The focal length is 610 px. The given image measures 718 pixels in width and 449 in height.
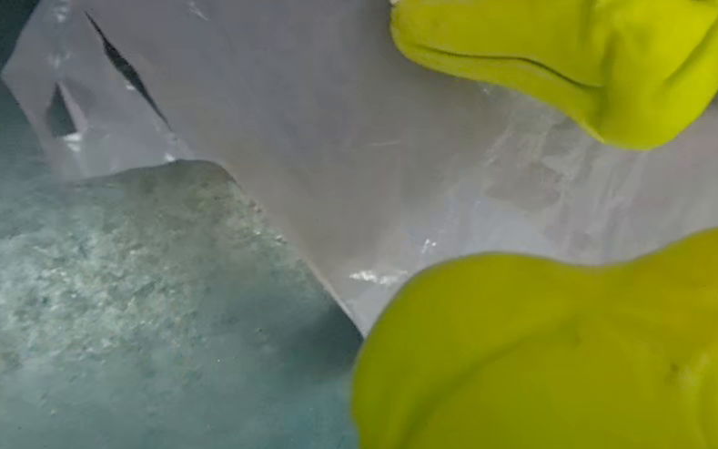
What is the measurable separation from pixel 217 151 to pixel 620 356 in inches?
4.69

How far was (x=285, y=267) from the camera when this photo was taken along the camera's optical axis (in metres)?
0.189

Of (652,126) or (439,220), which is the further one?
(439,220)

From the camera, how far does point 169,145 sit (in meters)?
0.166

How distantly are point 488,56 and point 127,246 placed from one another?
0.324ft

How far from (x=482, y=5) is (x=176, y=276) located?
0.338 ft

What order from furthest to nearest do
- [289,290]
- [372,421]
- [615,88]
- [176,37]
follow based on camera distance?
[289,290]
[176,37]
[615,88]
[372,421]

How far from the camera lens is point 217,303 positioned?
188 mm

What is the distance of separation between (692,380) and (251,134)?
0.124 m

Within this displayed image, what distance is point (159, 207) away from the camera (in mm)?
173

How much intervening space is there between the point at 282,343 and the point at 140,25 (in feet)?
0.300

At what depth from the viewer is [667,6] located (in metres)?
0.125

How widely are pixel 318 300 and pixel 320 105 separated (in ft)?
0.186

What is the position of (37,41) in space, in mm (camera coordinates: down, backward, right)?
(-37, -151, -65)

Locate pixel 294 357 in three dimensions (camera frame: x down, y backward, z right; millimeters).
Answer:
(36, -202, -16)

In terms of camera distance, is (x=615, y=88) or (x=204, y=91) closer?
(x=615, y=88)

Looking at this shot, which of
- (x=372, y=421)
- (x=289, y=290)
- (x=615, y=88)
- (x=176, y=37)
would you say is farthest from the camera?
(x=289, y=290)

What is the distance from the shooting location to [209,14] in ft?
0.509

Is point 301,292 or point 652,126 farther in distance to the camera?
point 301,292

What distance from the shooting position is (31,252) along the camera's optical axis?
0.170m

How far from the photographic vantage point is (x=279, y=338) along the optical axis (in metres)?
0.198

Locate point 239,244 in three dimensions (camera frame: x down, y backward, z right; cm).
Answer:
(0.4, -18.2, -2.9)

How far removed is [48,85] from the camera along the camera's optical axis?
0.155m
